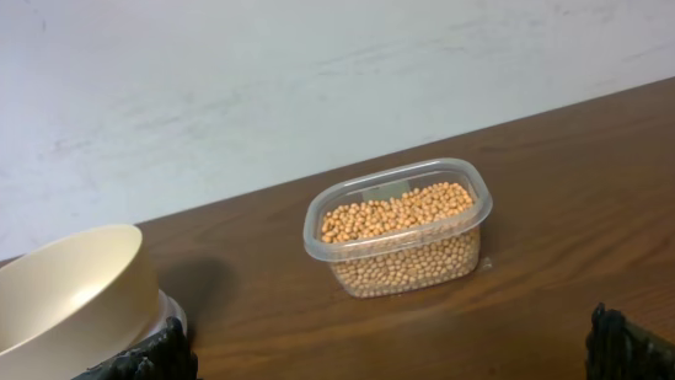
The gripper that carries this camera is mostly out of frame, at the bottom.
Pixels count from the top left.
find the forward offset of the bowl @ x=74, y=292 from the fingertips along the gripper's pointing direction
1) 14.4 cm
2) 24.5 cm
2

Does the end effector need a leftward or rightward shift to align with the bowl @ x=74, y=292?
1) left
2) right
1

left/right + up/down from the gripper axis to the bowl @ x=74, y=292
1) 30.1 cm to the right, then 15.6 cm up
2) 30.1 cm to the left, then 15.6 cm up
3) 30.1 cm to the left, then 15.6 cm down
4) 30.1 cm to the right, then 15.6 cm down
3

